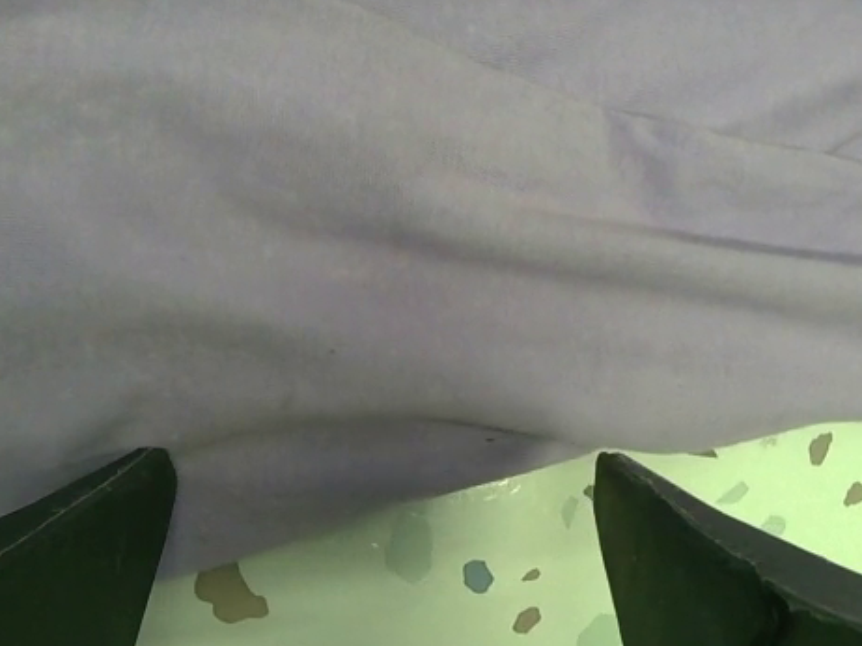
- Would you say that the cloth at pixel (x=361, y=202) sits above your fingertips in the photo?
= yes
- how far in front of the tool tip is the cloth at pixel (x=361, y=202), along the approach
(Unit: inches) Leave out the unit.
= 1.8
